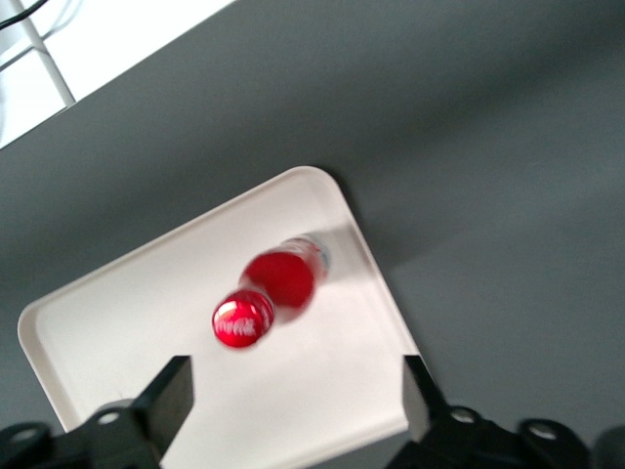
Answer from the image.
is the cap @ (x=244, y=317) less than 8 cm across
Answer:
Yes
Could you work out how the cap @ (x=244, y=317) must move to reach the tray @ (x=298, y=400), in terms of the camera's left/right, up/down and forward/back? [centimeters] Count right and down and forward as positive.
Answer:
(1.8, 12.1, 18.0)
